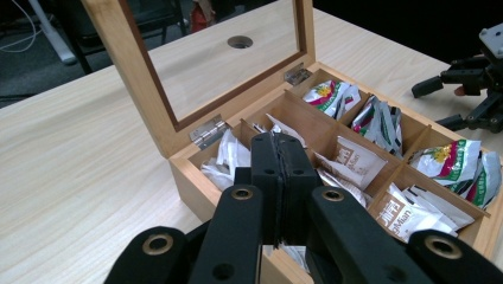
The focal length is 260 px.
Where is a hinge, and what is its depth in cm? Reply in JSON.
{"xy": [208, 133], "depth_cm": 24.7}
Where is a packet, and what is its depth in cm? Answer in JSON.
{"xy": [446, 162], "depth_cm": 24.5}
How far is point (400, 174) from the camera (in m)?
0.240
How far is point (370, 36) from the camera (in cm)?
53.9
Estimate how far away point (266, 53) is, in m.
0.284
